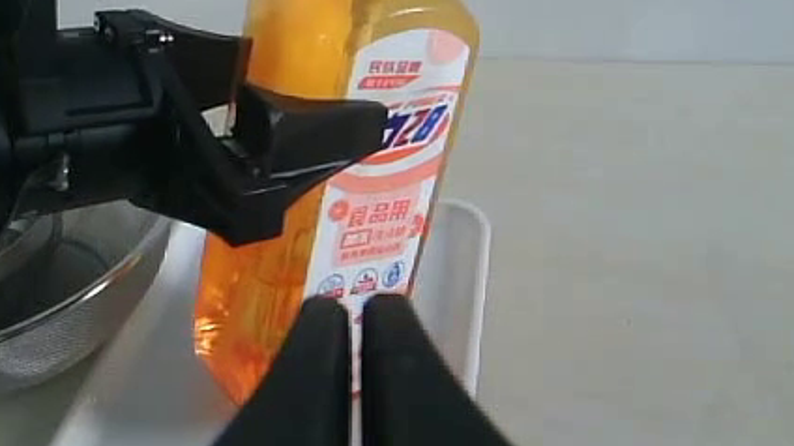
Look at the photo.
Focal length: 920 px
### If the white tray at pixel (148, 411) were slid straight up to the top edge of the photo, would it still be in the right half?
no

### If only the right half of the picture were kept, would the part of the white tray at pixel (148, 411) be cropped out?
yes

